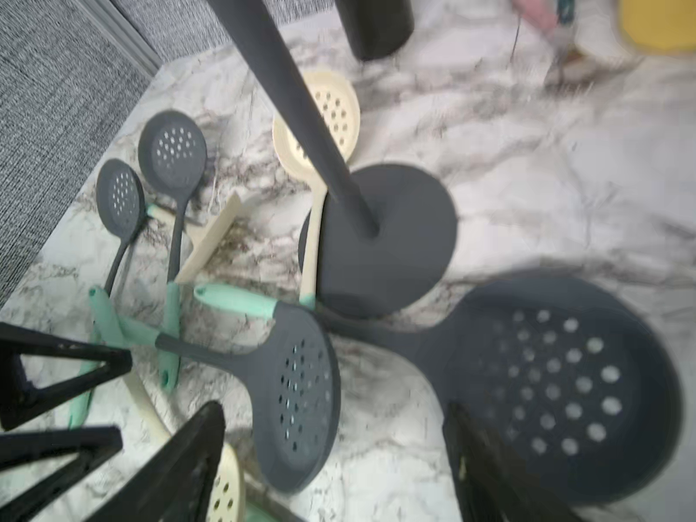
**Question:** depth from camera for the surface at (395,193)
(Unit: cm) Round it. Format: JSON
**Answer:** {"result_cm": 27}

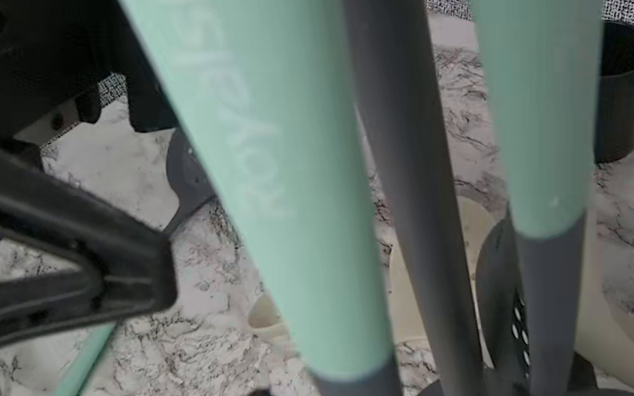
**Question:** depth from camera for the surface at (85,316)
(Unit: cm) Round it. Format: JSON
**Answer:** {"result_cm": 11}

